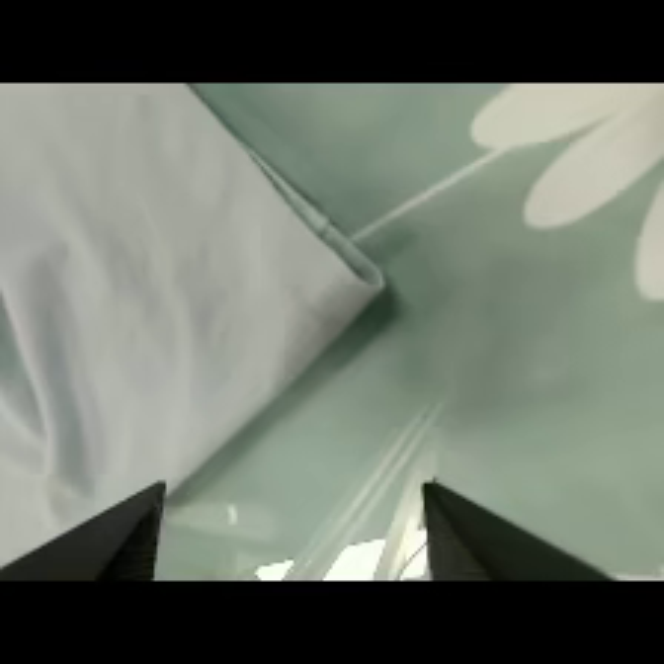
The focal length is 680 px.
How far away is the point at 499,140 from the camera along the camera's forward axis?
0.150 metres

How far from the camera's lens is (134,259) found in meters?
0.220

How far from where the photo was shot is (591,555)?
19.1cm

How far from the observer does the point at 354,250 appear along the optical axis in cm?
18.0

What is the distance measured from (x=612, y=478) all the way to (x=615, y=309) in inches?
1.88

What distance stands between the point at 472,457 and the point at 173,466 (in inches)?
4.60

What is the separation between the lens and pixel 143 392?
0.250m

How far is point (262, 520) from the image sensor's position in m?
0.252

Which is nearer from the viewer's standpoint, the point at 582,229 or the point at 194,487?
the point at 582,229

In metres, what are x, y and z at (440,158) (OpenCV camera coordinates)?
(0.035, -0.049, 0.158)

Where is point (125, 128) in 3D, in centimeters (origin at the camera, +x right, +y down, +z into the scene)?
(-4.7, -7.0, 19.8)

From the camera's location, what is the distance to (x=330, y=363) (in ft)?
0.660

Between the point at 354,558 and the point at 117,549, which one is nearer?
the point at 117,549

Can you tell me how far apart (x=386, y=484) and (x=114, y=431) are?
11.4 cm

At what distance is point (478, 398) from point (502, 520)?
0.034m

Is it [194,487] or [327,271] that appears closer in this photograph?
[327,271]

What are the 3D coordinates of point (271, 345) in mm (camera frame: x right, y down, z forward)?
(-5, -7, 207)

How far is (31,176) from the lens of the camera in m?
0.225

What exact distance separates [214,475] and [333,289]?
98 millimetres

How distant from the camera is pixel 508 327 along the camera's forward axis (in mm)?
170

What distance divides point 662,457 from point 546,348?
0.128ft
